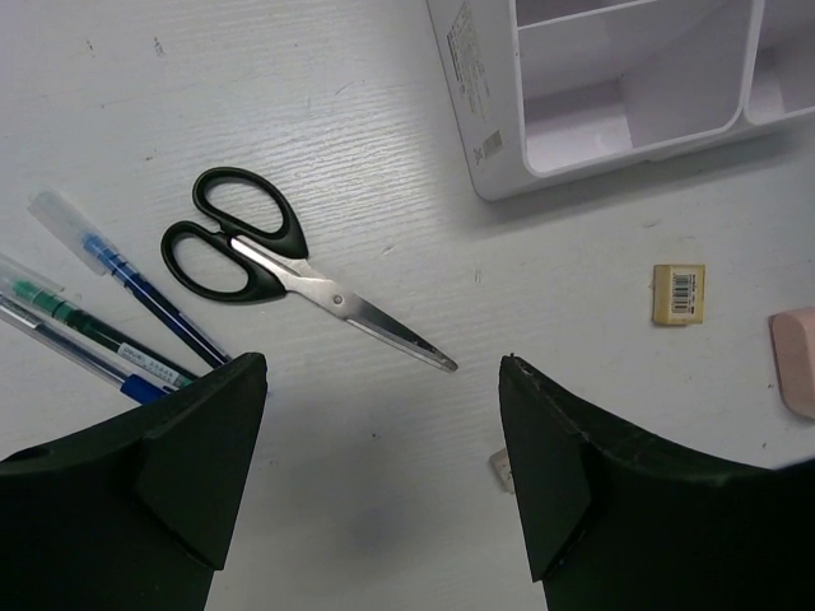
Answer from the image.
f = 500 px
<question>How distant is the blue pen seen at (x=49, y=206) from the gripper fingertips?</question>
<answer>0.194 metres</answer>
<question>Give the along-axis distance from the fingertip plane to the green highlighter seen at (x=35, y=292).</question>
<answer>0.072 metres</answer>
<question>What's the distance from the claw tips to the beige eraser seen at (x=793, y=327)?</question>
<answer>0.254 metres</answer>
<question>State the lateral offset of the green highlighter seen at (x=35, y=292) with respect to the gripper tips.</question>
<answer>left by 0.167 metres</answer>
